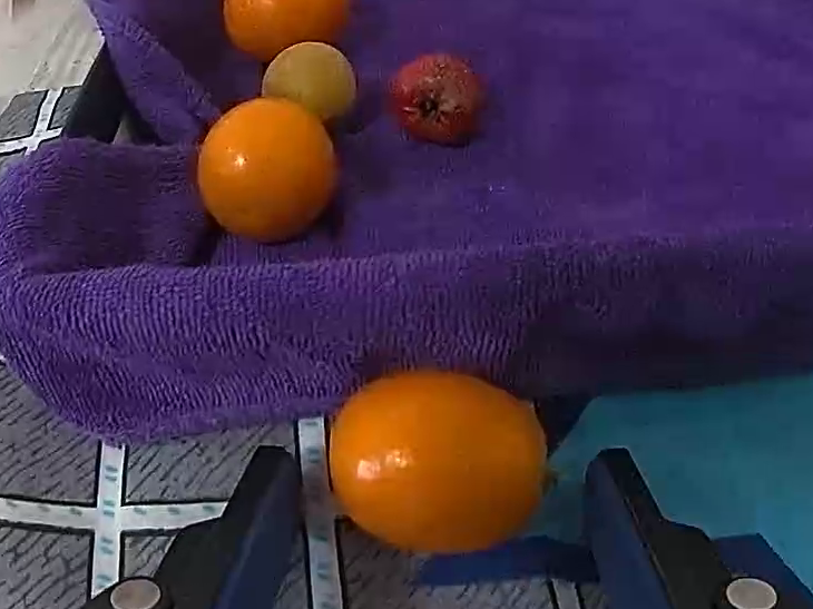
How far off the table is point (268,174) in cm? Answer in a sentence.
Its height is 2.6 centimetres.
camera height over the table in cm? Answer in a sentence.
The camera is at 11.8 centimetres.
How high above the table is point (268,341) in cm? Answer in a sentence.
It's 2.8 centimetres up.
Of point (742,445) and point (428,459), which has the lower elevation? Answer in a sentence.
It's point (742,445).
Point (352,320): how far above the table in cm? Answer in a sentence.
It's 3.1 centimetres up.
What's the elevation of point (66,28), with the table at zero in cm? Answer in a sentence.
It's 1.8 centimetres up.
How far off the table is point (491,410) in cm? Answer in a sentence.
Its height is 2.3 centimetres.
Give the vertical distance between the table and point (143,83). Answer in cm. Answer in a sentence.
Its height is 2.6 centimetres.
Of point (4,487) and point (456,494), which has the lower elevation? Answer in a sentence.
Point (4,487) is lower.
